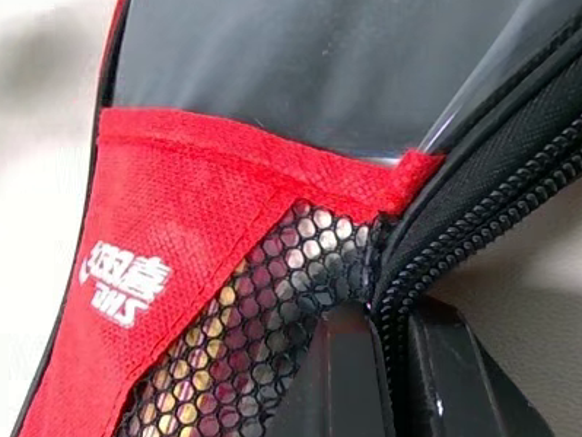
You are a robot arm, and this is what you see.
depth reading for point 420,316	8.0 cm
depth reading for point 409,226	8.6 cm
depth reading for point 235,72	13.0 cm
